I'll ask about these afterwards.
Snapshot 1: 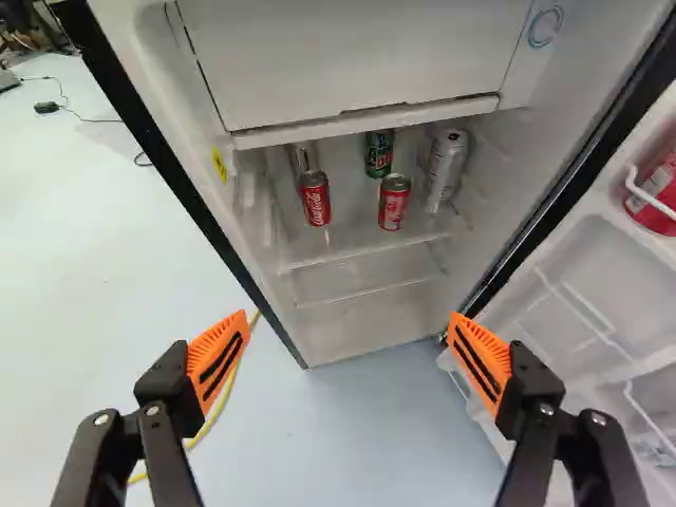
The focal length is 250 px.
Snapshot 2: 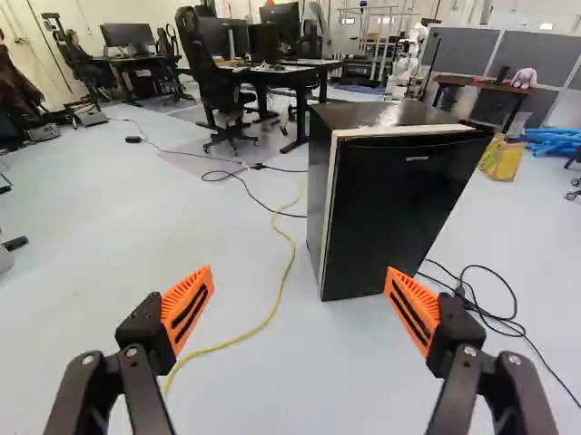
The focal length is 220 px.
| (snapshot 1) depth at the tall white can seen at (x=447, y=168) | 0.464 m |
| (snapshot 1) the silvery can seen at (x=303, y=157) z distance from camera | 0.510 m |
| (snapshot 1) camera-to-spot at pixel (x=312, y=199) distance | 0.484 m |
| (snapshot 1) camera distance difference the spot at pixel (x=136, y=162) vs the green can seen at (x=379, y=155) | 0.876 m |
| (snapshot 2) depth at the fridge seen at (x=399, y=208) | 0.754 m |
